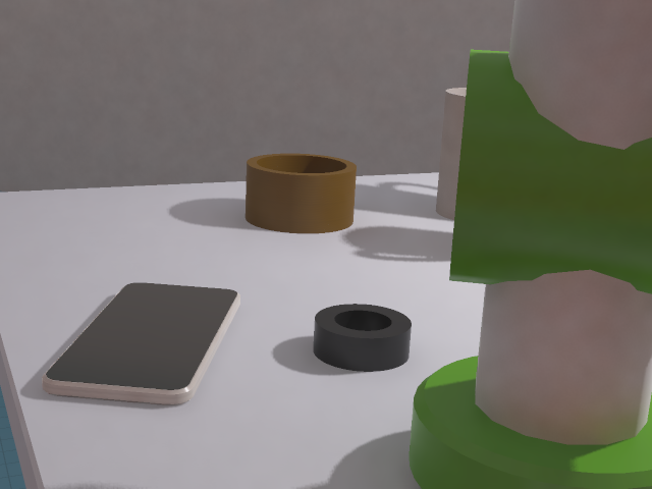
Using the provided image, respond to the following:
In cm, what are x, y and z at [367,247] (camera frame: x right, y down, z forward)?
(3.2, 0.2, 73.5)

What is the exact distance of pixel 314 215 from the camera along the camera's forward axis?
29.93 inches

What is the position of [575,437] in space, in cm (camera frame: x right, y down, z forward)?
(9.5, 7.4, 36.2)

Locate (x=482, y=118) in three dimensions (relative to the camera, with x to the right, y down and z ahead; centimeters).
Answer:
(5.5, -4.4, 33.2)

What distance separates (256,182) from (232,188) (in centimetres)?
14.0

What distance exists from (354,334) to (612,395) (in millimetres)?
173

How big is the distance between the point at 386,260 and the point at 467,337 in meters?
0.15

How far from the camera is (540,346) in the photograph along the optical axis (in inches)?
14.04

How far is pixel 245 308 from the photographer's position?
0.59m

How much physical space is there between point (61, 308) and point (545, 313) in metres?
0.33

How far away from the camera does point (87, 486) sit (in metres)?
0.38

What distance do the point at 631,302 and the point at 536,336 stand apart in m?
0.04

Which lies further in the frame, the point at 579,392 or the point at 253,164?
the point at 253,164

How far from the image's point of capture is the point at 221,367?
0.50 m

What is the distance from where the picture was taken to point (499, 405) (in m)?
0.37

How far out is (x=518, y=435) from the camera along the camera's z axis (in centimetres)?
36.7

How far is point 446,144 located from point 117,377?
17.55 inches

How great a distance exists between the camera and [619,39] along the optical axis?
30.4cm

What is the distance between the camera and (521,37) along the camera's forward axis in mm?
330
